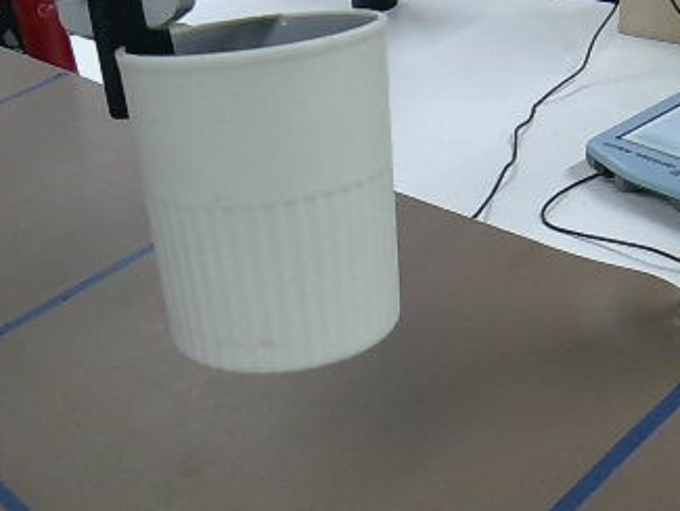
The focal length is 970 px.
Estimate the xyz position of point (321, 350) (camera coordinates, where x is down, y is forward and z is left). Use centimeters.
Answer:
(3.5, 35.8, 0.7)

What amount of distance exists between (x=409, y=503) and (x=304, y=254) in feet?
0.752

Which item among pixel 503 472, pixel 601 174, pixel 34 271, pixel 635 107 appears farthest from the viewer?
pixel 635 107

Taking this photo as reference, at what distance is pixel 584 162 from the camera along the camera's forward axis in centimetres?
103.2

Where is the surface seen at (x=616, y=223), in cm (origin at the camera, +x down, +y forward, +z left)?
(-2.9, 92.7, -25.4)

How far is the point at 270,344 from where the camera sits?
1.164 feet

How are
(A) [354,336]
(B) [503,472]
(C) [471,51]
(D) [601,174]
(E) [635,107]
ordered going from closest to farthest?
(A) [354,336] → (B) [503,472] → (D) [601,174] → (E) [635,107] → (C) [471,51]

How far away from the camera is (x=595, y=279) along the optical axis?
2.221 feet

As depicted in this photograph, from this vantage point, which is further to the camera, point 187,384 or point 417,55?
point 417,55

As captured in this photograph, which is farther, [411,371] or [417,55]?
[417,55]

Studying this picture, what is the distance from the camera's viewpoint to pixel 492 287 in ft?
2.233

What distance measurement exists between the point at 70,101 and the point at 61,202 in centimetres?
23.3

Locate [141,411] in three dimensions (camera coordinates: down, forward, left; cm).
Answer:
(9.9, 60.5, 12.7)

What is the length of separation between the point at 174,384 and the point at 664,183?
517 millimetres

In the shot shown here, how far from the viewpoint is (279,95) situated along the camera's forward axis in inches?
12.57

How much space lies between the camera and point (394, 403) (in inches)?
23.22

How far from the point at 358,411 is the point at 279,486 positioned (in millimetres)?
74

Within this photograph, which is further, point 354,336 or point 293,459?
point 293,459

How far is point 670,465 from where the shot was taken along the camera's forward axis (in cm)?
53.0

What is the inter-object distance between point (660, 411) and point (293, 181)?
0.326 metres

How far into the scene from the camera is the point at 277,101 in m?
0.320

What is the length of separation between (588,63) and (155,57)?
991 mm

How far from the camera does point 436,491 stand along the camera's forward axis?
528mm
